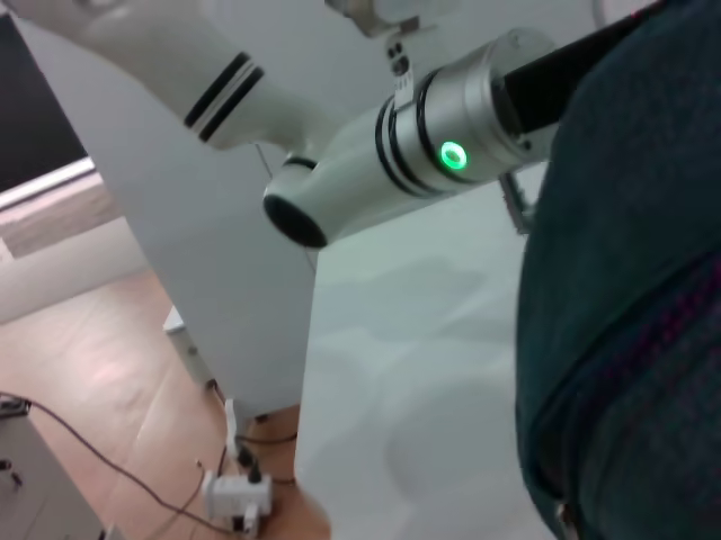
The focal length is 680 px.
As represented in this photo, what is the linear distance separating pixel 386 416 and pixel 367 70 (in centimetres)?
110.5

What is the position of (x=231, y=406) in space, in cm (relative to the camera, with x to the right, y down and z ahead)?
(-35.5, 34.9, 177.5)

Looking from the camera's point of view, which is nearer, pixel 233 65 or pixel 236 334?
pixel 233 65

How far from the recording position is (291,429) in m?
1.763

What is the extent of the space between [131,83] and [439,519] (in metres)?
1.347

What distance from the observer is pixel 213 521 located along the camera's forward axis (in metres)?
1.582

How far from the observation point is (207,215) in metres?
1.579

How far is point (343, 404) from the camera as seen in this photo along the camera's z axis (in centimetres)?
44.7

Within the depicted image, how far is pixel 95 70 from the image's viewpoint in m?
1.443

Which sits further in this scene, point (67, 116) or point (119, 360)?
point (119, 360)

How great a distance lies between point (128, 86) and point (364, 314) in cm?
111.6

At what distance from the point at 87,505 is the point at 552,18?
4.370 ft

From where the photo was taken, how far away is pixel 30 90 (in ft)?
14.413

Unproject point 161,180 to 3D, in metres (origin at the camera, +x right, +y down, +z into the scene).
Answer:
(-0.466, -0.208, 1.546)

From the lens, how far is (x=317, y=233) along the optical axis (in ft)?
1.373

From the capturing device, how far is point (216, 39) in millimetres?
399

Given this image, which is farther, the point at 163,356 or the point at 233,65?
the point at 163,356

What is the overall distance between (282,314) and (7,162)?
3.804 metres

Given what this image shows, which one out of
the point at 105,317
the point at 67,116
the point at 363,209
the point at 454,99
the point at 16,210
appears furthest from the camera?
the point at 16,210

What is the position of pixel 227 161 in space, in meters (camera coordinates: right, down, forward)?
(-0.313, -0.247, 1.515)

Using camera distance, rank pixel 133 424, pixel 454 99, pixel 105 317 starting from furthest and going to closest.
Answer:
pixel 105 317 → pixel 133 424 → pixel 454 99

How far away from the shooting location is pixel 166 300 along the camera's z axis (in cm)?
305.0

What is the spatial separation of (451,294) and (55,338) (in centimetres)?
294.6
